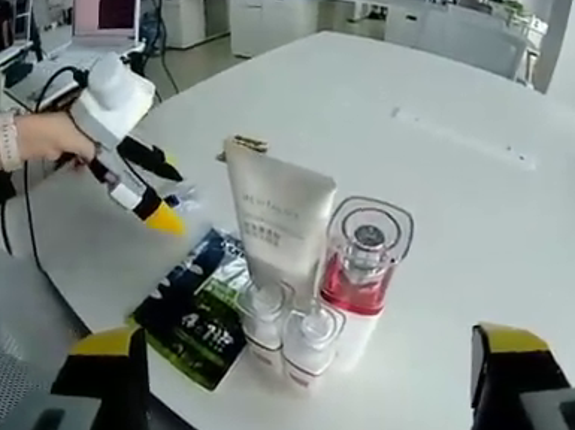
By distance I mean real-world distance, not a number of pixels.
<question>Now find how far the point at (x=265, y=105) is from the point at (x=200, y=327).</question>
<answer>Roughly 0.442 m in a straight line.</answer>
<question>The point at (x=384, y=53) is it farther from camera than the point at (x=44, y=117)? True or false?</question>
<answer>true</answer>
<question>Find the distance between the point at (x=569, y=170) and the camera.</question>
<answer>Around 0.437 m.</answer>
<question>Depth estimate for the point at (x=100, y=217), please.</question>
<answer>The depth is 0.370 m.</answer>
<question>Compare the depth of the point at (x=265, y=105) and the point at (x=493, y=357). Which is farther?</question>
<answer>The point at (x=265, y=105), it's more distant.</answer>
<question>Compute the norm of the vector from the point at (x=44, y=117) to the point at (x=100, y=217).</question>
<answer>It comes to 0.177 m.</answer>
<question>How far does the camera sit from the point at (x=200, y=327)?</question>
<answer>It's about 0.268 m away.</answer>
